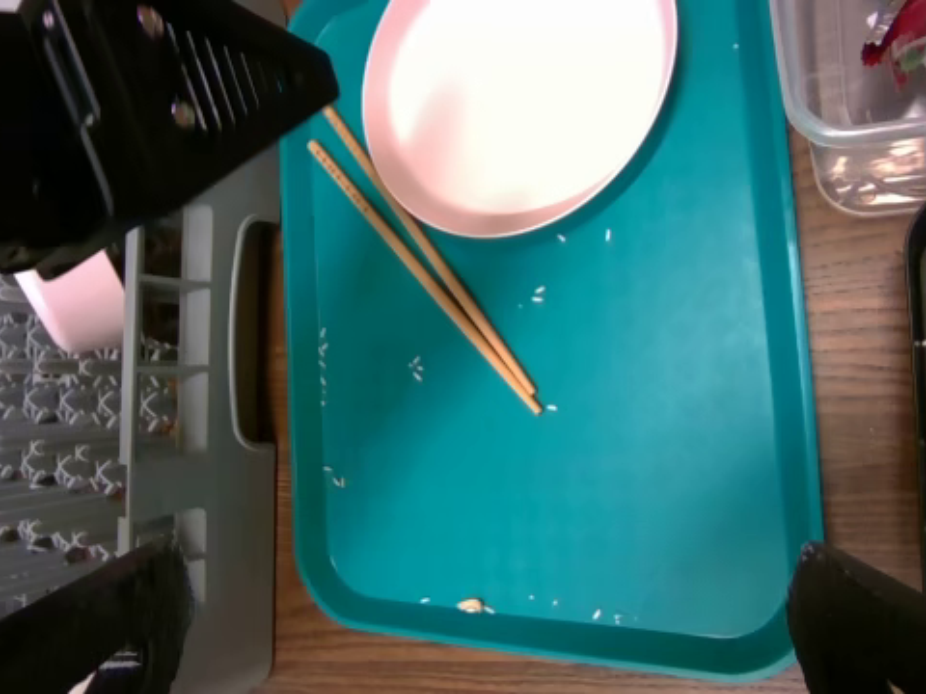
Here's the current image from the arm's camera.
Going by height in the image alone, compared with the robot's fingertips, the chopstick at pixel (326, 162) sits higher.
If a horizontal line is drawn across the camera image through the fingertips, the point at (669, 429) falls above it.
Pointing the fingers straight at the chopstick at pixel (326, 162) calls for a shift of 107 mm to the left and 9 mm up.
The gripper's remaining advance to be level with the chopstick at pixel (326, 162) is 352 mm.
